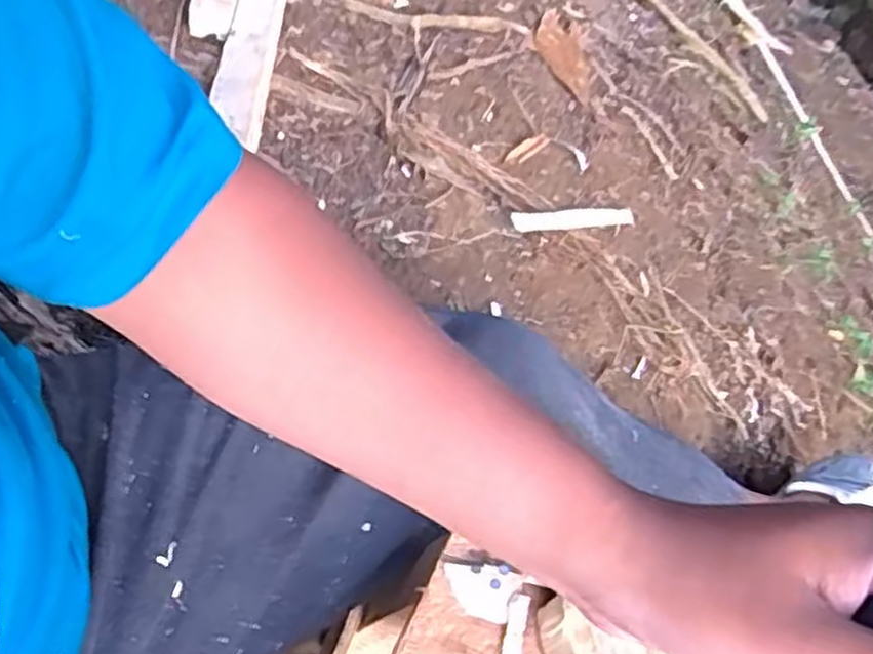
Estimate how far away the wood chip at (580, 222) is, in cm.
89.0
